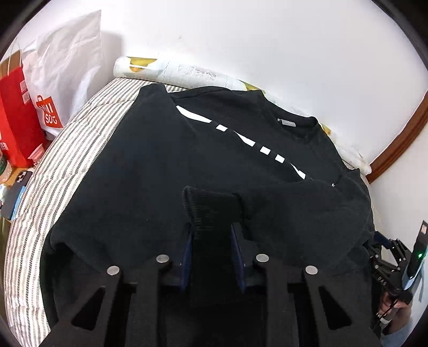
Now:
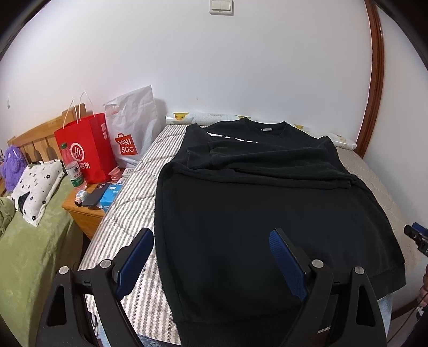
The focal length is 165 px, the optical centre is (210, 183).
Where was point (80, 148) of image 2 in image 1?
out of view
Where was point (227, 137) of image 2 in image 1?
[221, 127]
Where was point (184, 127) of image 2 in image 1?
[140, 86]
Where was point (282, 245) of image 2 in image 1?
on the gripper
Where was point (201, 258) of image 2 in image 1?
out of view
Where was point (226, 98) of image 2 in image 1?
[231, 48]
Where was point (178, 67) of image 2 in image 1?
out of view
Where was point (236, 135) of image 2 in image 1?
[239, 127]
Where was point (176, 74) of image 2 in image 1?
out of view
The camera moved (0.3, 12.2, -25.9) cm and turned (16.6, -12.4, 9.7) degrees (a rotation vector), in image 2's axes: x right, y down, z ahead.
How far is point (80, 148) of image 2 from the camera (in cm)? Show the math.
In image 1: out of view, so can't triangulate
Depth ≈ 47.5 cm
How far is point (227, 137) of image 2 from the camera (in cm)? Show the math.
In image 1: (221, 127)
Lens distortion: small
With the camera's turn undone = (221, 127) rotated by (-16.6, 12.4, -9.7) degrees = (251, 172)
Shift in y = 172 - 137 = 35 px
Pixels from centre = 172 - 183 = -11 px
Depth = (focal length * move down - pixels from centre * move ahead) / shift = (165 * 12.2 - (-11) * (-25.9)) / 35 = (2013 - 284.9) / 35 = 1728.1 / 35 = 49.4 cm
